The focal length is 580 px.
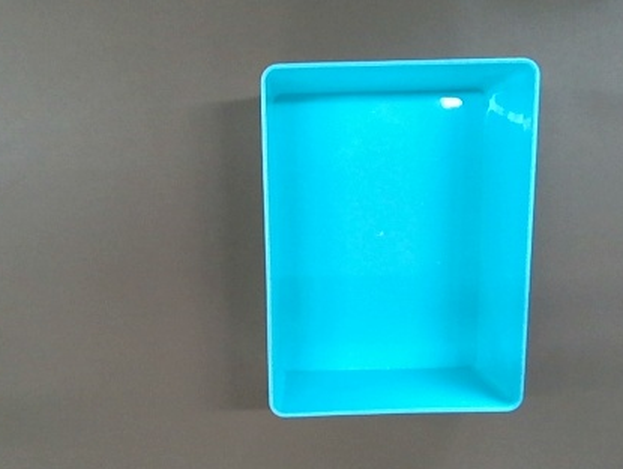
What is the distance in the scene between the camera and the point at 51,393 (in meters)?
0.622

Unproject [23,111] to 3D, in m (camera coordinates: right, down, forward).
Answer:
(-0.300, -0.128, 0.593)

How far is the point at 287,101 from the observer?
611mm

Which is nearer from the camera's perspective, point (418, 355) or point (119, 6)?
point (119, 6)

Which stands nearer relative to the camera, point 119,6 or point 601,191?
point 119,6

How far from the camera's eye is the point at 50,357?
0.618 meters

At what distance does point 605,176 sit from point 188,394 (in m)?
0.508

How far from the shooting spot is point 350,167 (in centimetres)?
62.2

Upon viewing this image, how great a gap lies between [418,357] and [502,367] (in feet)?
0.307

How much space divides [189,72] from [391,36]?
0.683 ft

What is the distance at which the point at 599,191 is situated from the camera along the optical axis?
64.1cm

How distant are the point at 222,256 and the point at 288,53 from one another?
0.220 meters

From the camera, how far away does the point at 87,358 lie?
621mm

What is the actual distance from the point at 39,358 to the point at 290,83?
40.1cm

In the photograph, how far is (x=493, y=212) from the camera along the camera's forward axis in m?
0.613

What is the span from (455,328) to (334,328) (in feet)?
0.439

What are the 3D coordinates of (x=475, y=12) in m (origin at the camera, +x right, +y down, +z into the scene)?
(0.164, -0.223, 0.615)

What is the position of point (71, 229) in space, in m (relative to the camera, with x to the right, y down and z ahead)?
(-0.258, -0.006, 0.608)

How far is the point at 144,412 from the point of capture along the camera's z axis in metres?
0.631

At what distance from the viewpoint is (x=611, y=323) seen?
2.153 feet
